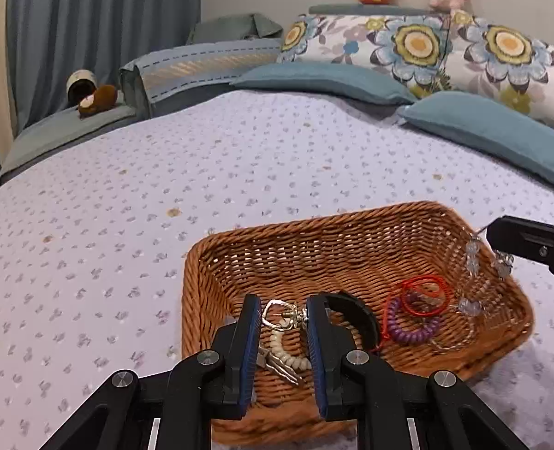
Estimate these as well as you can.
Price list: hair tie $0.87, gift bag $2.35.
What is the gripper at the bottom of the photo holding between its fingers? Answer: A small shiny silver-coloured piece of jewelry
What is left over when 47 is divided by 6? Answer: The remainder is 5, because 6 times 7 is 42 and 47 minus 42 is 5.
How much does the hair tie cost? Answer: $0.87
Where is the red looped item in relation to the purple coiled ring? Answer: The red looped item is on top of and right next to the purple coiled ring.
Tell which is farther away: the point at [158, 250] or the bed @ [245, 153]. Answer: The bed @ [245, 153] is more distant.
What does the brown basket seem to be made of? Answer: Woven wicker or rattan
